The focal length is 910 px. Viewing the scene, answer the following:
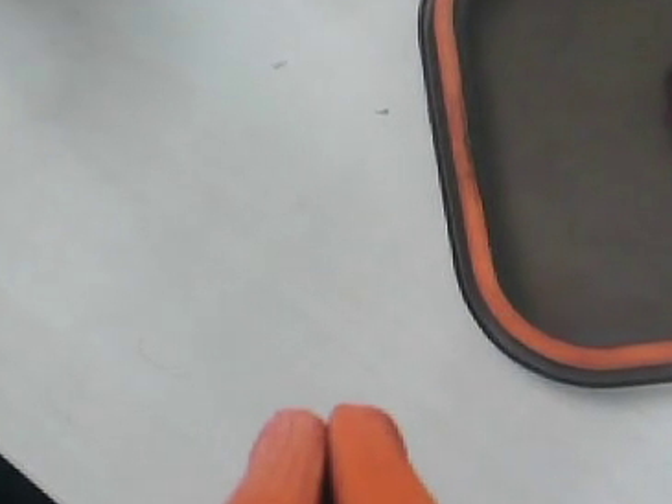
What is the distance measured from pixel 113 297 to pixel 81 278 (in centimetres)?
1.3

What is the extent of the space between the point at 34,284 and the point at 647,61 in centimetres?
21.3

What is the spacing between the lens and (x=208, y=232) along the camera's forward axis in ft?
0.988

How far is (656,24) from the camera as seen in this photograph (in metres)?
0.278

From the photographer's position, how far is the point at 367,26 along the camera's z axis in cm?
29.7

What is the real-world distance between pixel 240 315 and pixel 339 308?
0.109 ft

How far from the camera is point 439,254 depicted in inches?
11.22

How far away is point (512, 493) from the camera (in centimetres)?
27.3

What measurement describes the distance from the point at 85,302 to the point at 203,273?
4.3 centimetres

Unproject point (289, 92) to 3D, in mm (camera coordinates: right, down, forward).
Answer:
(-15, -53, 300)

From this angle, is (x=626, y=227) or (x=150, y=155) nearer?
(x=626, y=227)

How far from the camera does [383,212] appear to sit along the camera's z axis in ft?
0.951

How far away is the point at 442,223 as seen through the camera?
0.286 meters

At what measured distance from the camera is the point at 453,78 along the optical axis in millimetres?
278

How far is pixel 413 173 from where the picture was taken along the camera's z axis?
28.9cm

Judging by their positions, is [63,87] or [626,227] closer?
[626,227]

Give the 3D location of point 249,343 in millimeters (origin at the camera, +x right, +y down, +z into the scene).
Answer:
(-28, 30, 295)

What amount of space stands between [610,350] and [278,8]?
0.505 ft

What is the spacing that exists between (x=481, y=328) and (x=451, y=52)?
0.086 metres

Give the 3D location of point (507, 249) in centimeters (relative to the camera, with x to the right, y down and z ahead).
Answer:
(5.3, -0.1, 27.9)

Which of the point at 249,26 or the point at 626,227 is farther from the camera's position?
the point at 249,26
